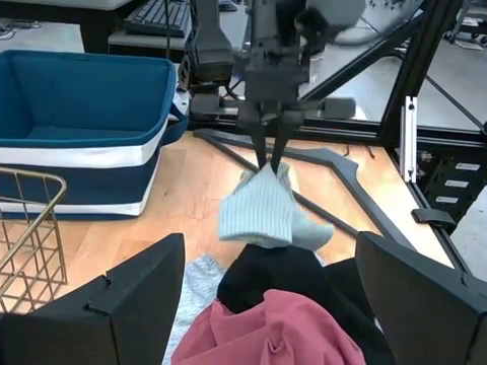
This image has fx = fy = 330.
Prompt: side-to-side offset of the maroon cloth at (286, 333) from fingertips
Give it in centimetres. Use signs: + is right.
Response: 2.2

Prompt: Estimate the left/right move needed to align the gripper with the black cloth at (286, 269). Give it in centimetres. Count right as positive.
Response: 3.2

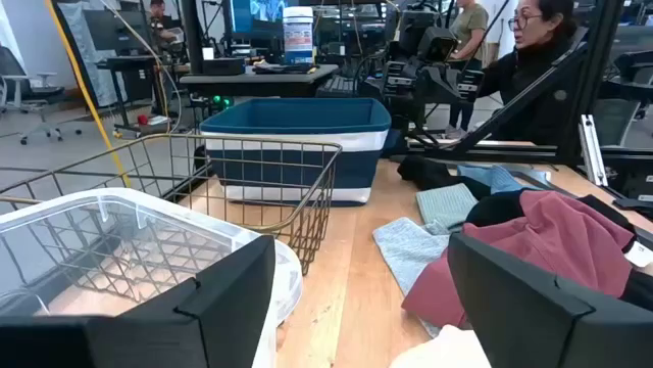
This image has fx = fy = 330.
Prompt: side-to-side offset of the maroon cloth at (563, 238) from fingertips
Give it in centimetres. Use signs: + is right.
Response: 18.3

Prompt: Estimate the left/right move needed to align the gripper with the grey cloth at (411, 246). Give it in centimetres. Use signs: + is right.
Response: 8.9

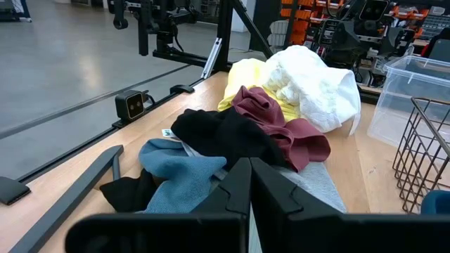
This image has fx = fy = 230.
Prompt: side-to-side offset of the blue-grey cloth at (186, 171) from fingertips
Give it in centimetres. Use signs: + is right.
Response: -5.5

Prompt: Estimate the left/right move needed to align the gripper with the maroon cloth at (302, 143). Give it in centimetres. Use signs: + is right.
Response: 11.4

